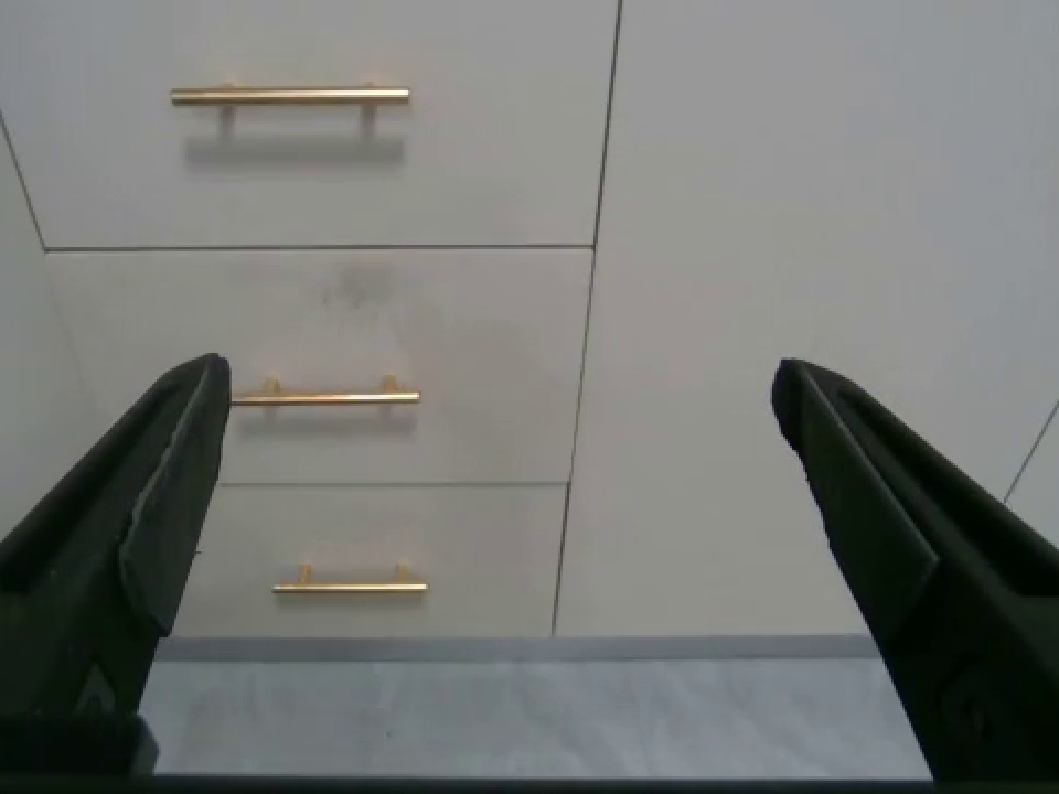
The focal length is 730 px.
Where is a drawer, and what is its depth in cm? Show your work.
Location: (464, 166)
Endpoints: (7, 124), (603, 124)
Apparent size = 603 - 7 = 596 px
Actual size: about 41.0 cm
Depth = focal length * actual size / apparent size = 730 * 41.0 / 596 = 50.2 cm
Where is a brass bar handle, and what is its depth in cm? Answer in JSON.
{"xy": [404, 585], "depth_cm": 76.1}
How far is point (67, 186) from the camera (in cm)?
51.7
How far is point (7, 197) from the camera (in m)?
0.521
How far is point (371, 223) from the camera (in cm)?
54.1
